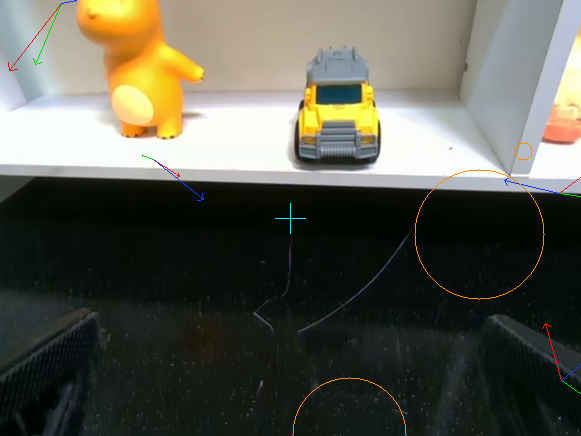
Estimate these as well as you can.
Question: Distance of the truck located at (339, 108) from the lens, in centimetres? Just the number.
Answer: 27.4

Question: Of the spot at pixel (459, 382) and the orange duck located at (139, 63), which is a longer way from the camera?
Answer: orange duck located at (139, 63)

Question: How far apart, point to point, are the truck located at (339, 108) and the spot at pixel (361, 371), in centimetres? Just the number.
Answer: 17.6

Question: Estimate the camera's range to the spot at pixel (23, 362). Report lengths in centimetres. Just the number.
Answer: 7.4

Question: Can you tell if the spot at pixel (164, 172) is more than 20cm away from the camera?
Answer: yep

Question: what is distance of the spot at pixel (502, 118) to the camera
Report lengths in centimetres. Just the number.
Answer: 29.7

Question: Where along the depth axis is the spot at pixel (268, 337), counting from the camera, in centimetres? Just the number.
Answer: 28.1

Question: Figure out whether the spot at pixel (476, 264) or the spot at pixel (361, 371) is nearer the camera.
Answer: spot at pixel (361, 371)

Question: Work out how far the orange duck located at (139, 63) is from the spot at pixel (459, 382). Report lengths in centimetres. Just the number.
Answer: 33.2

